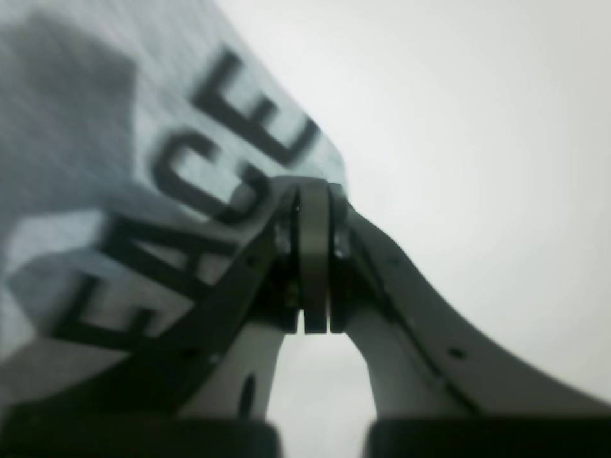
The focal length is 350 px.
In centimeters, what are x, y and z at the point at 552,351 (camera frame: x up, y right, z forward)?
(-10.3, 20.8, 27.2)

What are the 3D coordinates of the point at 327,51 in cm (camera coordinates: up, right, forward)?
(7.0, 0.9, 13.6)

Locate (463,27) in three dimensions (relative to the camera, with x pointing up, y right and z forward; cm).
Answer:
(9.2, 7.2, 15.1)

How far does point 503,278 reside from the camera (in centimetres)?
21.7

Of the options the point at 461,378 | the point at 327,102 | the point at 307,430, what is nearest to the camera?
the point at 461,378

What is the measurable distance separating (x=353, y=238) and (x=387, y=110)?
0.087 metres

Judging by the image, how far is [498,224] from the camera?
199mm

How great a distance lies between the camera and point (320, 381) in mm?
187

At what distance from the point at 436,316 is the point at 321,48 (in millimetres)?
114

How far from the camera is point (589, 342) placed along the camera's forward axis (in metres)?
0.293

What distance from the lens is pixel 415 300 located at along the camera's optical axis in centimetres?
6.7

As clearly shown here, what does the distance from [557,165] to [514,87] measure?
0.066 metres

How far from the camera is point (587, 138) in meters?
0.204

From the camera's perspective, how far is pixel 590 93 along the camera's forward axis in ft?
0.631

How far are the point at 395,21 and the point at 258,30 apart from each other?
5.8 centimetres

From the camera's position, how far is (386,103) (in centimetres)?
15.1

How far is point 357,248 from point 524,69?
15.7 centimetres

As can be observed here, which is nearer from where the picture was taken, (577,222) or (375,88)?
(375,88)

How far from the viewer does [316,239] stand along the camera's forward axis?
0.091m

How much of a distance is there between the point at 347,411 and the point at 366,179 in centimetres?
13.6

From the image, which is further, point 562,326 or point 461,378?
point 562,326

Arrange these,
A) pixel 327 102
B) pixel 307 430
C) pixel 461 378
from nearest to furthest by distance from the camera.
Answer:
pixel 461 378 < pixel 327 102 < pixel 307 430

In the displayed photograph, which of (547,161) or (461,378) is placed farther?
(547,161)
